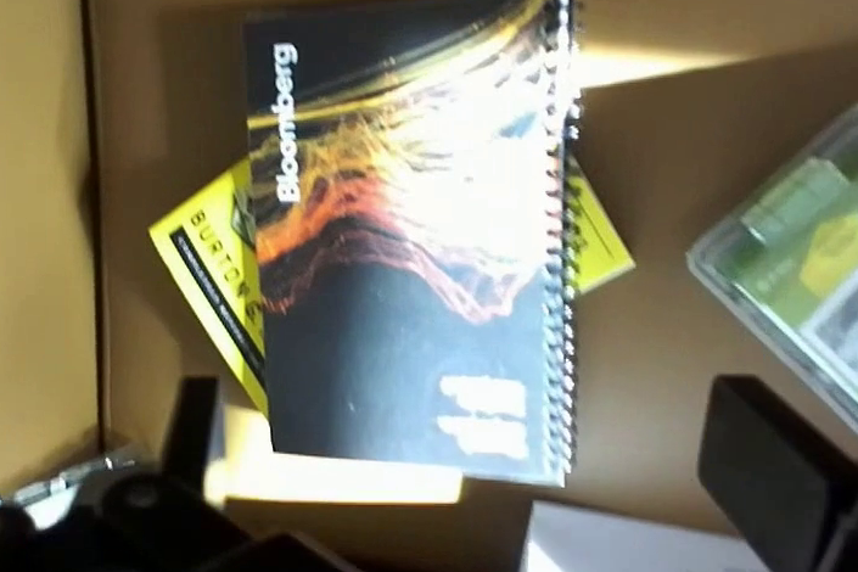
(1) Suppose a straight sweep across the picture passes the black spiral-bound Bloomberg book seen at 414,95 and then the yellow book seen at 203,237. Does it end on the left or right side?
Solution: Left.
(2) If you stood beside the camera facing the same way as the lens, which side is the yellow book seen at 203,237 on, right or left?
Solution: Left.
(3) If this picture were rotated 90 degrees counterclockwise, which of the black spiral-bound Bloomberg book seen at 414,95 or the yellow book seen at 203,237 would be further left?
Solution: The black spiral-bound Bloomberg book.
